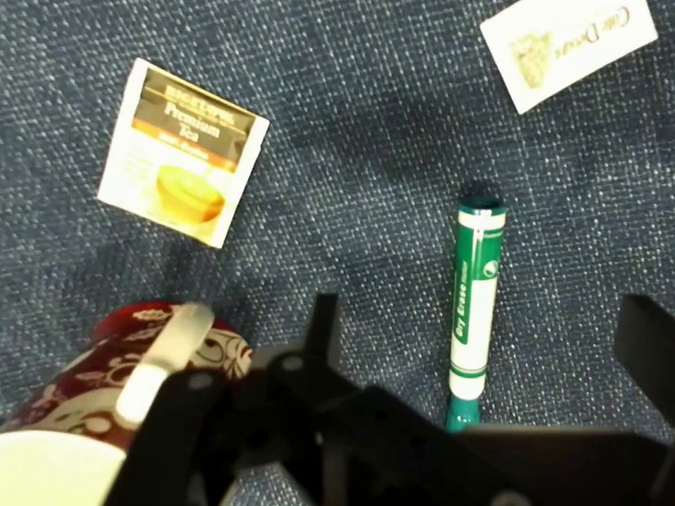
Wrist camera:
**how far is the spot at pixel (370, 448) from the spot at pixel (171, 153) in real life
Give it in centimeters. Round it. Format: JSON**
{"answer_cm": 17}

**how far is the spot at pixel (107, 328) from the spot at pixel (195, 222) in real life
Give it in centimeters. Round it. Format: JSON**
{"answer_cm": 6}

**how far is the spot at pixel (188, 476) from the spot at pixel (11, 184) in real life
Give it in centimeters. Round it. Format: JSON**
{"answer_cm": 20}

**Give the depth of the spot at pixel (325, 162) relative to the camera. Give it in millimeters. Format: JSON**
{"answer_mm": 219}

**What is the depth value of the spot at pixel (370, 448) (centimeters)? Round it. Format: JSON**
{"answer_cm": 8}

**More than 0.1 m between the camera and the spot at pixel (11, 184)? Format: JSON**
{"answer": true}

